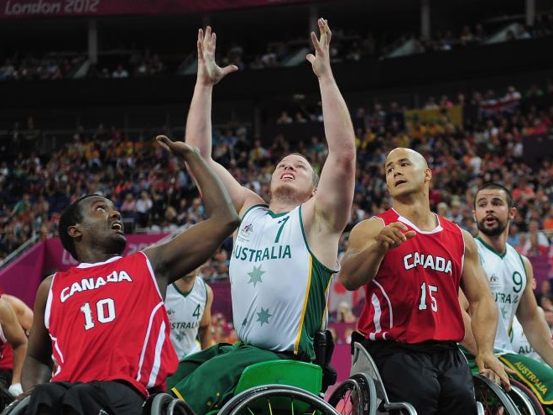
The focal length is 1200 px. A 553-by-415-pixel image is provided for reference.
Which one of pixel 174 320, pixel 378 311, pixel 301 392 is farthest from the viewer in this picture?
pixel 174 320

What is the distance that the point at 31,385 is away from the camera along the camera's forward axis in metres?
5.40

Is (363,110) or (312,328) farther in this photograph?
(363,110)

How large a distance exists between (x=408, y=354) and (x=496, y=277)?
1.55 metres

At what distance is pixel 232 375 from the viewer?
5.68 m

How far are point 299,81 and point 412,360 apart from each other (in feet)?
93.6

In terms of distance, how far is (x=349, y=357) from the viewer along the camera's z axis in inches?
668

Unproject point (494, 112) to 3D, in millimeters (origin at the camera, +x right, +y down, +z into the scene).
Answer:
(5326, -2307, 29282)

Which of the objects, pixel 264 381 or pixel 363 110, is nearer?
pixel 264 381

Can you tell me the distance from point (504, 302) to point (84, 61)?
104 feet

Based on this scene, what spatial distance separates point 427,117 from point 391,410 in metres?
25.3

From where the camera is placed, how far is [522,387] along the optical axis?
22.0 feet

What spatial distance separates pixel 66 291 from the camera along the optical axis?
5.17 m

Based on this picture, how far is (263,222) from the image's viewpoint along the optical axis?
20.7 feet

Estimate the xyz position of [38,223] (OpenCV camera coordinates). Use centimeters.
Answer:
(-587, 41, 2998)

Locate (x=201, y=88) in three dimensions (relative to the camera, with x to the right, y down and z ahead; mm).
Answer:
(-399, -635, 6506)

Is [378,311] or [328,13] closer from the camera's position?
[378,311]

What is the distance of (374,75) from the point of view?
3315 centimetres

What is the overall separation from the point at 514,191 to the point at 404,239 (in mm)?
17791

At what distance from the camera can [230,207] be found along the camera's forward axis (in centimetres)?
516

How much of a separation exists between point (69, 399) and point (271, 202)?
226 centimetres

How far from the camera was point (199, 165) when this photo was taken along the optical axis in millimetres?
5216

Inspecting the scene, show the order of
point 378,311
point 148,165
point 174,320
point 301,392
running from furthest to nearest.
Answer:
point 148,165 → point 174,320 → point 378,311 → point 301,392
